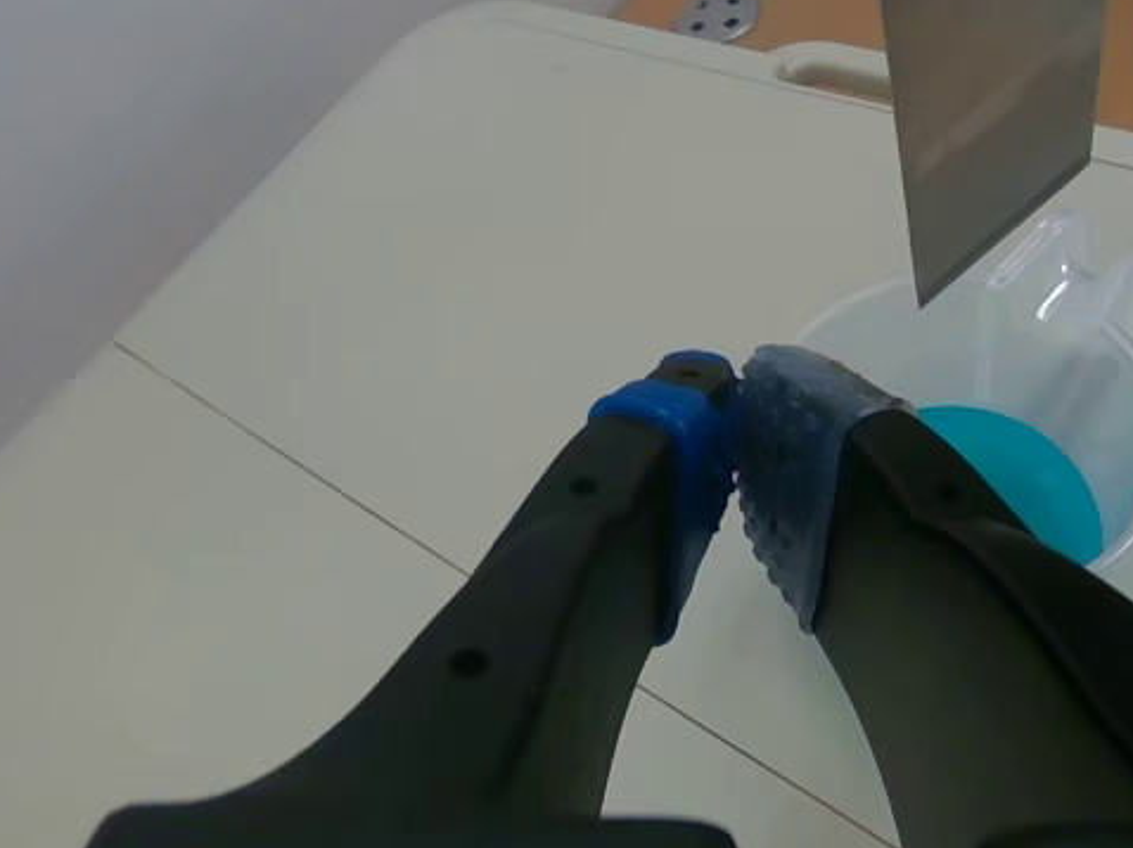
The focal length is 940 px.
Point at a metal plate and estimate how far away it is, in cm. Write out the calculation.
Position in the image: (721, 15)
Endpoints: (681, 15), (757, 15)
Size in pixels = 757 − 681 = 76 px
Real size ≈ 6.9 cm
Depth = focal length × real size / size in pixels = 940 × 6.9 / 76 = 85.3 cm
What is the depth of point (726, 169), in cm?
39.9
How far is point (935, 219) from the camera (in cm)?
15.7
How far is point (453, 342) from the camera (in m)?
0.387
